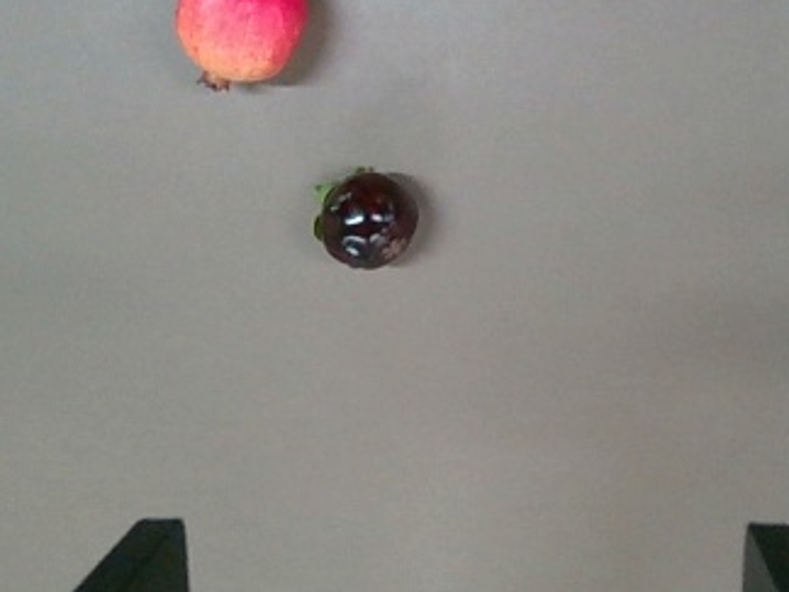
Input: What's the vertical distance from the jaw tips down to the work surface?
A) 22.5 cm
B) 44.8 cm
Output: B
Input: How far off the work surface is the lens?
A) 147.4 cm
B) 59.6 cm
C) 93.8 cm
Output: B
